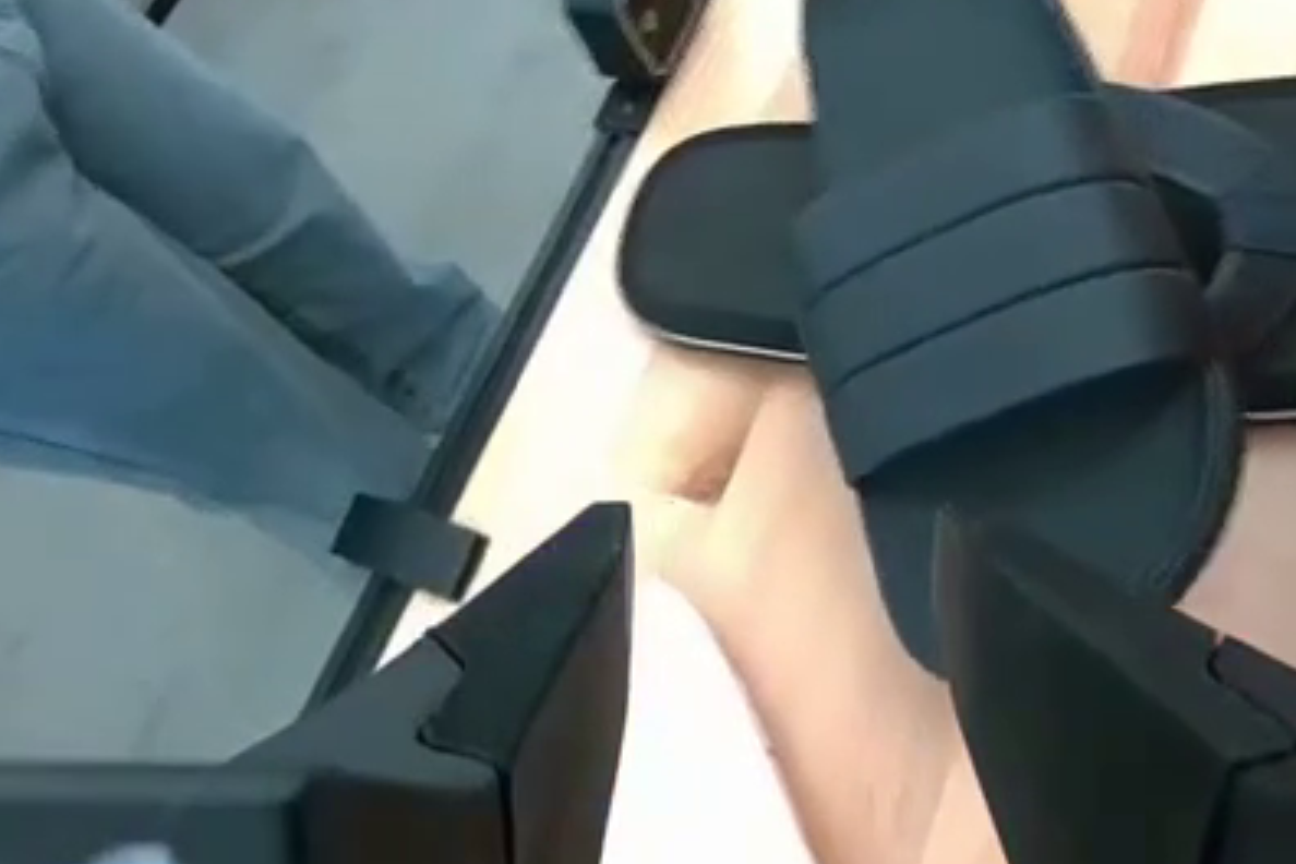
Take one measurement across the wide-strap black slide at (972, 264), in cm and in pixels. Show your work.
Actual size ≈ 8.6 cm
Edges: (800, 321), (1158, 204)
Size in the image = √((1158 - 800)² + (321 - 204)²) = 377 px
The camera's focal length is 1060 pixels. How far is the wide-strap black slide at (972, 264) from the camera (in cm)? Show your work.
Distance from the camera = focal length · actual size / size in the image = 1060 · 8.6 / 377 = 24.2 cm
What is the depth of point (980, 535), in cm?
9.6
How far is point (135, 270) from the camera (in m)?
0.724
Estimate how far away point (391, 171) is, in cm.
153.6
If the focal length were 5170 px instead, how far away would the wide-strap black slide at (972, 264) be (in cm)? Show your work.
Distance from the camera = focal length · actual size / size in the image = 5170 · 8.6 / 377 = 117.9 cm
